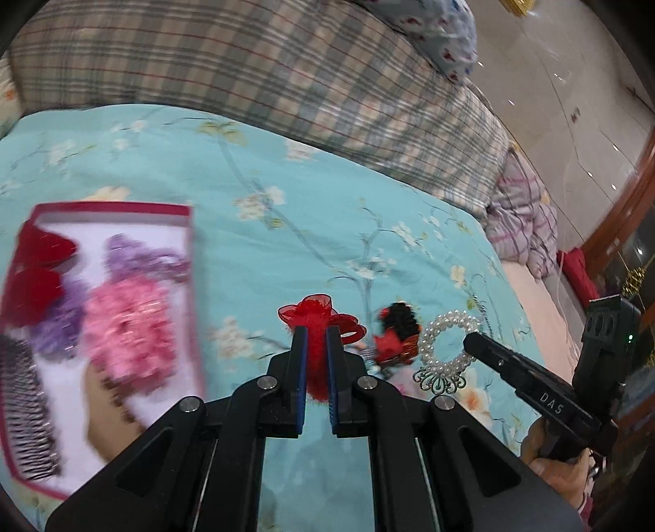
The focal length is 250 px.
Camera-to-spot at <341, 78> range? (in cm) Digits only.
35.9

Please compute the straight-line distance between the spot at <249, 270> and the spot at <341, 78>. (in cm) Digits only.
37.1

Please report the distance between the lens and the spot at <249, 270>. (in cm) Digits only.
27.9

